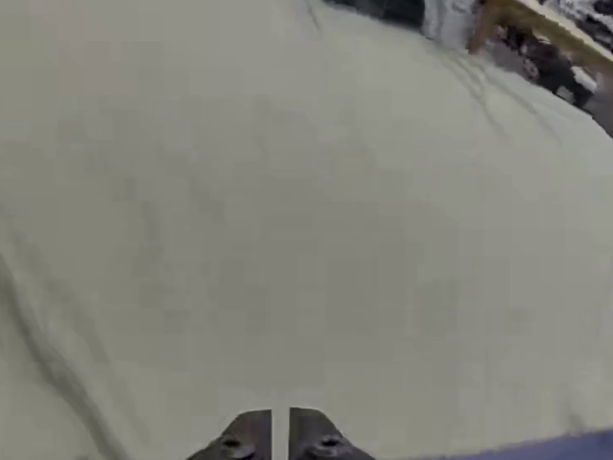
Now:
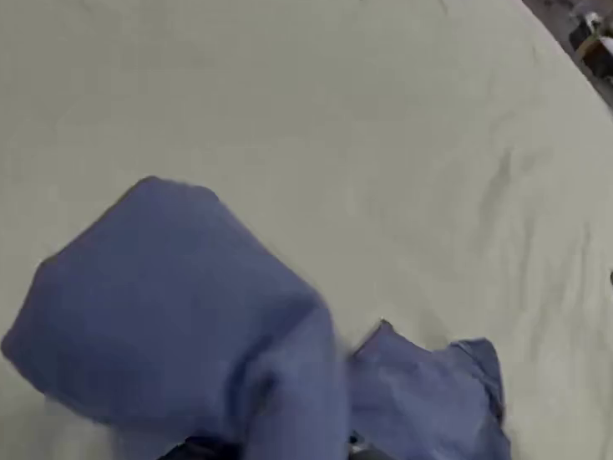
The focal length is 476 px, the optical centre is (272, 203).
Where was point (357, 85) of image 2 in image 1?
[515, 216]
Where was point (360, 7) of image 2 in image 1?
[499, 147]
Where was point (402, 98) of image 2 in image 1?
[548, 228]
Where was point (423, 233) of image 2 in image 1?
[584, 342]
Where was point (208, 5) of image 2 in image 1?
[390, 138]
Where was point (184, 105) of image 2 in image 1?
[398, 225]
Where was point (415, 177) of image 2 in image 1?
[571, 295]
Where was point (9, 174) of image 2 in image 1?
[273, 268]
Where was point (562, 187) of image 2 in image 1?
out of view
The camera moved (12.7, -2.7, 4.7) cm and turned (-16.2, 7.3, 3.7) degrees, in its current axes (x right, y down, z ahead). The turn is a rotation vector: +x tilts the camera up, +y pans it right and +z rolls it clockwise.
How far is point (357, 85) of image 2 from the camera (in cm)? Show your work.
In image 1: (515, 216)
Lens distortion: too large to triangulate
Estimated depth: about 48.5 cm
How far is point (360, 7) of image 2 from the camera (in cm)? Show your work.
In image 1: (499, 147)
Lens distortion: too large to triangulate
Estimated depth: about 59.8 cm
